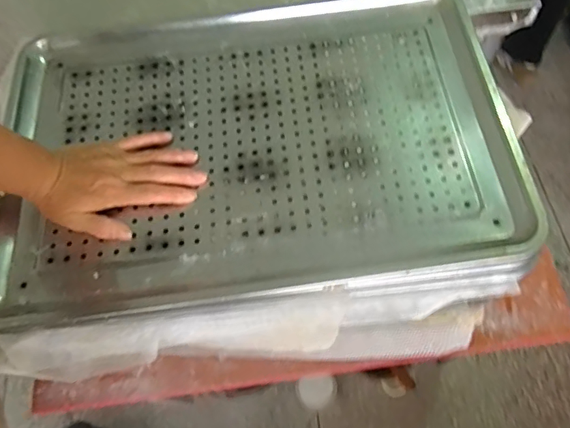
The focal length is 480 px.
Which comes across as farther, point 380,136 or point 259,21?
point 259,21

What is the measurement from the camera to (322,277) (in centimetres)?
48.4

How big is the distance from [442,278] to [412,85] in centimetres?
25.0

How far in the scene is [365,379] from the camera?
123.1cm

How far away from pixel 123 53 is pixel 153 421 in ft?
3.104

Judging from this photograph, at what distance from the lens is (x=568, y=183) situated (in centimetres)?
142.3

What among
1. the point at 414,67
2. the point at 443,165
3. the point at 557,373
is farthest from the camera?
the point at 557,373

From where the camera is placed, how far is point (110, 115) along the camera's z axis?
616 mm

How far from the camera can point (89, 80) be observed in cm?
63.5

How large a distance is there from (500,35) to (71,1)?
1636 mm

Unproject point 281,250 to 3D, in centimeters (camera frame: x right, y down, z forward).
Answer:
(-0.2, 3.7, 51.4)

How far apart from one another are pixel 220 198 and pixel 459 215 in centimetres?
26.2

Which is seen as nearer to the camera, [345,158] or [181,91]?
[345,158]

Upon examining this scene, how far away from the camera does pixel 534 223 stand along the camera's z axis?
1.599ft

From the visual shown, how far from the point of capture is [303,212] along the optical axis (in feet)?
1.744

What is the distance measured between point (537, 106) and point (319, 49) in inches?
48.07

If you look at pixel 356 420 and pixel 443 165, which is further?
pixel 356 420

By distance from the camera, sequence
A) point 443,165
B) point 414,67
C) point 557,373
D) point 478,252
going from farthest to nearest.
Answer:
point 557,373 > point 414,67 > point 443,165 > point 478,252

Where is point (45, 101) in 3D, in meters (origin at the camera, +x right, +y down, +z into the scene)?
(-0.304, -0.145, 0.630)

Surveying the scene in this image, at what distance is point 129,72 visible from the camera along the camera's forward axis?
0.637 metres

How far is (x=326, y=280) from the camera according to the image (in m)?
0.483

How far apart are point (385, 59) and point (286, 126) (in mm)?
163

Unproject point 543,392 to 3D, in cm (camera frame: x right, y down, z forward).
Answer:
(64.6, 44.3, 120.3)
